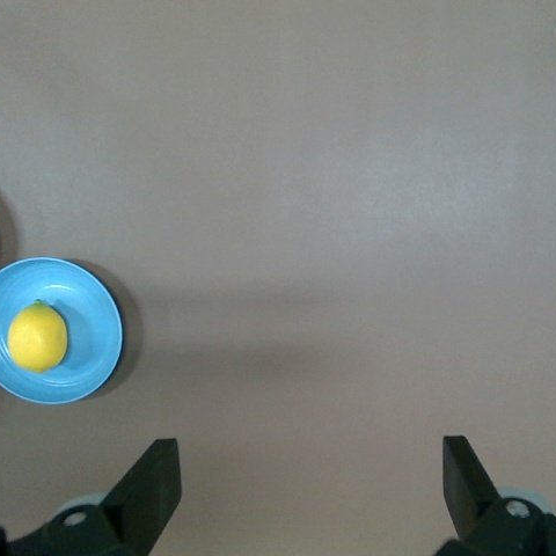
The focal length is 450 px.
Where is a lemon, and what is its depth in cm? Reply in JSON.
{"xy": [37, 336], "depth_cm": 55.4}
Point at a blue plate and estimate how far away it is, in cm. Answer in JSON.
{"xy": [90, 326], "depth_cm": 60.5}
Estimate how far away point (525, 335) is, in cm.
61.5
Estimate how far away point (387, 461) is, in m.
0.635
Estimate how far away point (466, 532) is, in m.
0.115
